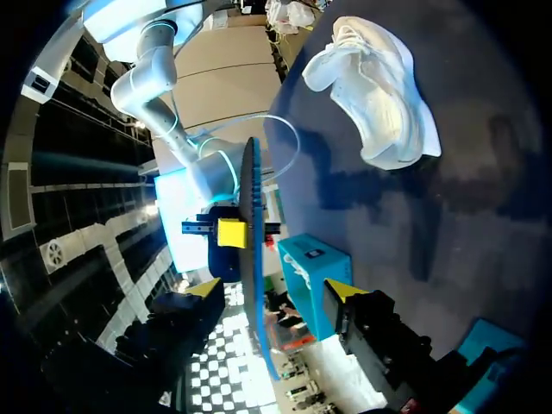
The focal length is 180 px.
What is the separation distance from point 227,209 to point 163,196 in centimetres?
166.5

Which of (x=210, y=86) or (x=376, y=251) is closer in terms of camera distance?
(x=376, y=251)

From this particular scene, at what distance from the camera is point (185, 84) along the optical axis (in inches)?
67.46

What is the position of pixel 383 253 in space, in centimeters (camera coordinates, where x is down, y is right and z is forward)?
(9.3, 24.1, 34.6)

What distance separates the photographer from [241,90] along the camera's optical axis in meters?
1.933

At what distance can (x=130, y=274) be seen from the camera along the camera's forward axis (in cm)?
401.7

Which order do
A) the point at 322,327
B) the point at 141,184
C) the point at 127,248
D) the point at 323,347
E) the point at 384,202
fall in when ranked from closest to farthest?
the point at 384,202, the point at 322,327, the point at 323,347, the point at 127,248, the point at 141,184

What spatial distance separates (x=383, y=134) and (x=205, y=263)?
186.5 cm

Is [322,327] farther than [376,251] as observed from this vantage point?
Yes

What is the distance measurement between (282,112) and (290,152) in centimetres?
18.1

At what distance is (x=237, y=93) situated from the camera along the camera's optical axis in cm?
192.8

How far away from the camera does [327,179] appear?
0.522 meters

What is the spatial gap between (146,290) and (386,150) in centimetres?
673.2

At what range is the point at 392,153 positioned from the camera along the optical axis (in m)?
0.167

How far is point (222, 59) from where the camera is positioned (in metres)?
1.750

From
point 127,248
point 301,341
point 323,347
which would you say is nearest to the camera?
point 301,341

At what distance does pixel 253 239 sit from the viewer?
124 millimetres

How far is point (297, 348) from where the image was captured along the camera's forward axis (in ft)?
8.181

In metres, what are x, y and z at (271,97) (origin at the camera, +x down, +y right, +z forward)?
(-1.476, -0.042, 2.049)

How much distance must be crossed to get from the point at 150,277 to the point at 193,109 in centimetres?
571.9

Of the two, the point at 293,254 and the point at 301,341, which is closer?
the point at 293,254

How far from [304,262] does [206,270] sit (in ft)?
7.715

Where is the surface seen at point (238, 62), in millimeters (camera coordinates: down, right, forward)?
(-2008, -486, 1821)
